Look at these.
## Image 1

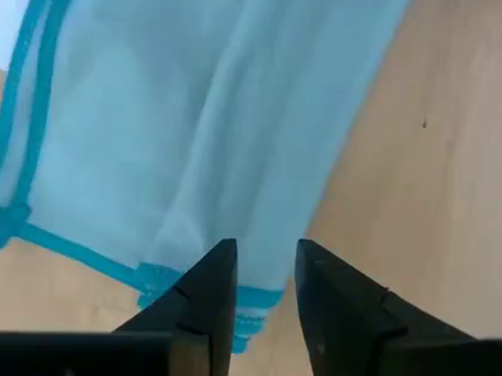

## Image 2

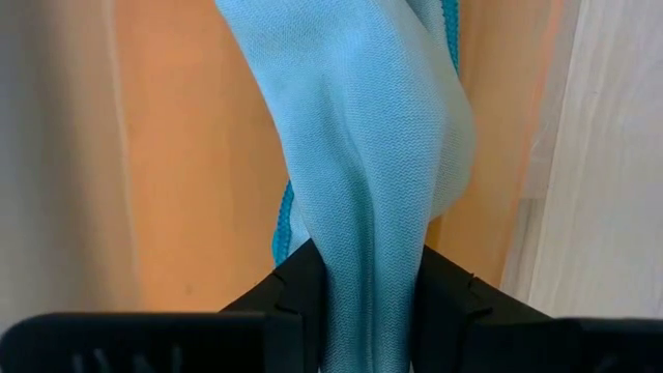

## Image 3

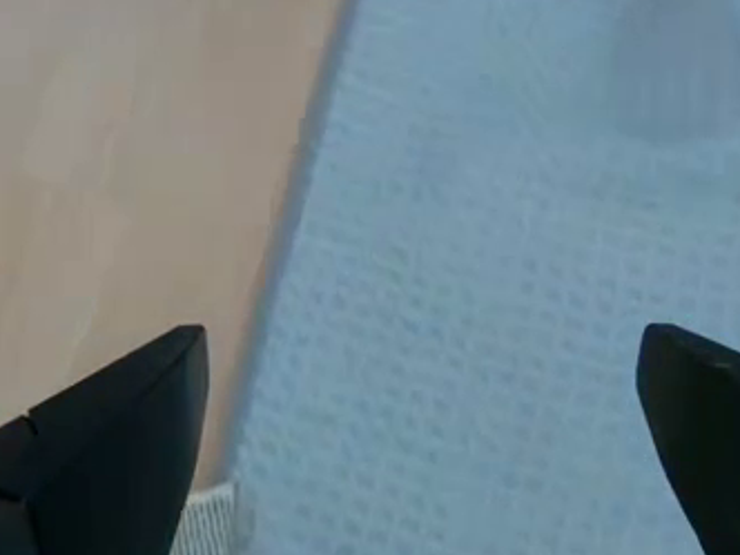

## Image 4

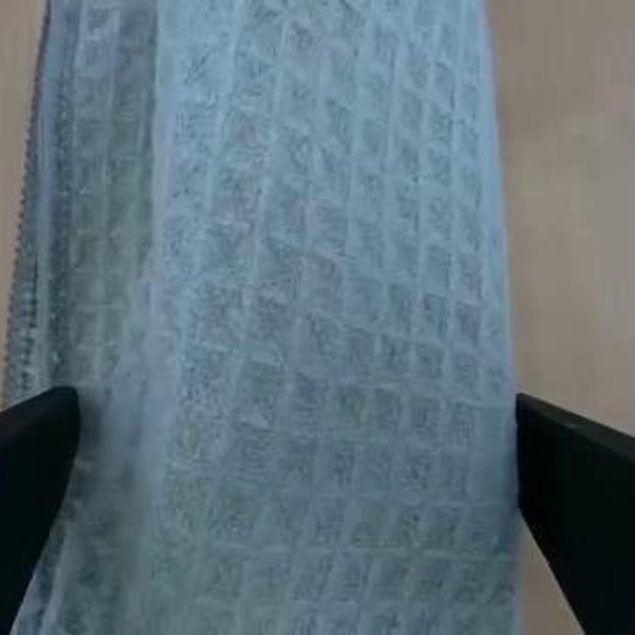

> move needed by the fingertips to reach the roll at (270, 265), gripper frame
5 millimeters to the left, 35 millimeters up, 14 millimeters back
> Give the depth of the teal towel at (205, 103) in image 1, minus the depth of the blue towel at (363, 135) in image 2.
69 millimeters
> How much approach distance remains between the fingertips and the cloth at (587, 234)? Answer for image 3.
115 millimeters
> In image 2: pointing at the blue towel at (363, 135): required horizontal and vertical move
3 millimeters to the left, 40 millimeters up
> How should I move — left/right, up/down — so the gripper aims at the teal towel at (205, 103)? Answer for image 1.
21 millimeters to the left, 35 millimeters up
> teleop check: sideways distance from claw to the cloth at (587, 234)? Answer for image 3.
64 millimeters to the right
